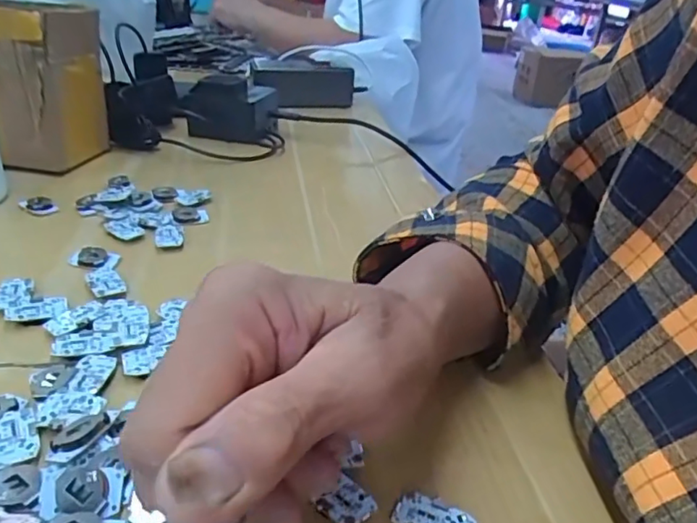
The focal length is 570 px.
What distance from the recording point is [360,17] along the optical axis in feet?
2.85

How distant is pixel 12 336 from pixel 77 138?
0.24 meters

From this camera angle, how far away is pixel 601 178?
0.31m

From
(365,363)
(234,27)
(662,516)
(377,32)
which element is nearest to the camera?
(365,363)

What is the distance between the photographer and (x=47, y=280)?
1.123 ft

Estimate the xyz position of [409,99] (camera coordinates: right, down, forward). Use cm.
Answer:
(8.7, -23.1, 81.9)

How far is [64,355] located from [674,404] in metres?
0.27

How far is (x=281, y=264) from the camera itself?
63.1cm

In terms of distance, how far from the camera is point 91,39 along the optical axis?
47.0 centimetres

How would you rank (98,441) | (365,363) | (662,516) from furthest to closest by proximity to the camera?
(98,441) > (662,516) > (365,363)

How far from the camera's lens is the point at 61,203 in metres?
0.43

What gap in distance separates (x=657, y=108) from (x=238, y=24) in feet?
2.98

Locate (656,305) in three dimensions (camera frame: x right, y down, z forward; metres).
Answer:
(0.122, 0.017, 0.228)

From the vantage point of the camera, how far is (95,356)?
0.916 ft

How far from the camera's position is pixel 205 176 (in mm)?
526

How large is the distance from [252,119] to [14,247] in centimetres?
27.6

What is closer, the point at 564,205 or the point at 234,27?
the point at 564,205

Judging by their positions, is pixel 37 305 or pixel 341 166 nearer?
pixel 37 305

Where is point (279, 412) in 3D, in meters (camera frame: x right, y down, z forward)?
(-0.017, 0.037, 0.142)

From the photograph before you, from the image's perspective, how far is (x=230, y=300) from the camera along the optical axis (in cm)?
16.2

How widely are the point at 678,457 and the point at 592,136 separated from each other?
16.5 cm

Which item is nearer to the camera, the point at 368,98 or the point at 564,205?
the point at 564,205

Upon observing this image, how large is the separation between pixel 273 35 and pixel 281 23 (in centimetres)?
3.8
